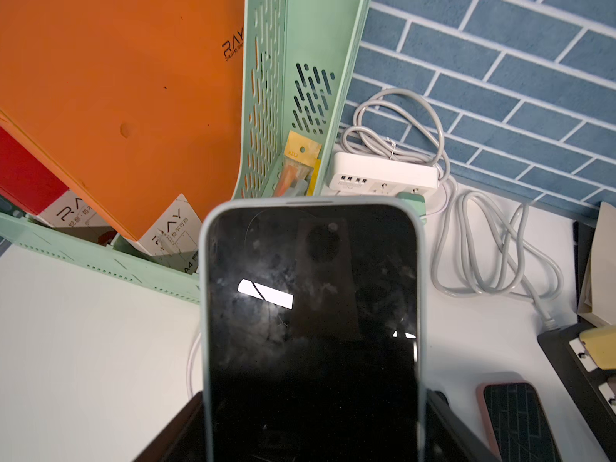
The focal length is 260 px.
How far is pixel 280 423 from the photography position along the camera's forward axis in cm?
7.8

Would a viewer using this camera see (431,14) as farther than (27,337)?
Yes

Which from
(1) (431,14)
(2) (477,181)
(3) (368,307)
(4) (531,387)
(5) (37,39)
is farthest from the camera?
(2) (477,181)

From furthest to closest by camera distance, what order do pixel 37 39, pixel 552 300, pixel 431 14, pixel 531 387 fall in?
pixel 552 300 → pixel 431 14 → pixel 531 387 → pixel 37 39

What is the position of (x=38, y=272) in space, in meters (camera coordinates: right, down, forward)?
(-0.309, 0.045, 0.301)

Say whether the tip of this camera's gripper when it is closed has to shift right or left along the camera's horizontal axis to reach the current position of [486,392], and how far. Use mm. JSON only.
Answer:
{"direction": "right", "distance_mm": 208}

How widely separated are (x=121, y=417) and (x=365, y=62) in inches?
19.82

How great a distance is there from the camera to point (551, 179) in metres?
0.44

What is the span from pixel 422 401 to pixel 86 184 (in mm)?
232

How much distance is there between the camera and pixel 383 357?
3.03 inches

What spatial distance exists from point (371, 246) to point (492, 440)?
1.101ft

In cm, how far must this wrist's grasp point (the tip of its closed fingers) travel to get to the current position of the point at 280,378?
2.1

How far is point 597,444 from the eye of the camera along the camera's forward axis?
27.5 cm

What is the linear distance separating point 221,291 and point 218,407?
0.03m

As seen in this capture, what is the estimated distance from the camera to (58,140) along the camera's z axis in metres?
0.17

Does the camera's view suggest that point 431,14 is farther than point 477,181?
No

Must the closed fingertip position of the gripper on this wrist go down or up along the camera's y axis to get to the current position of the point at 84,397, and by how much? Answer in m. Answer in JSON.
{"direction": "down", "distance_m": 0.096}

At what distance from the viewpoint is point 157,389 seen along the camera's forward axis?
25.8 cm

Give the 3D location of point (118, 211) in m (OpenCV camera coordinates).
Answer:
(-0.150, -0.014, 0.209)

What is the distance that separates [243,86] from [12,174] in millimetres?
191

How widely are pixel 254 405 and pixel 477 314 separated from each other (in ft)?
1.20

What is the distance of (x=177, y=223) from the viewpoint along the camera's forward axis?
10.37 inches

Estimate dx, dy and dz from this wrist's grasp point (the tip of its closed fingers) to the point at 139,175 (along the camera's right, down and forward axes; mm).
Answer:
(-140, -98, 125)

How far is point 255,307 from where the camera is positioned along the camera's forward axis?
8.1 cm

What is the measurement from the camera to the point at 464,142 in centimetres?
43.9

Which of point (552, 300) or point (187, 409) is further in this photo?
point (552, 300)

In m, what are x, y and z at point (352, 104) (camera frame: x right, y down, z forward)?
(0.075, -0.196, 0.446)
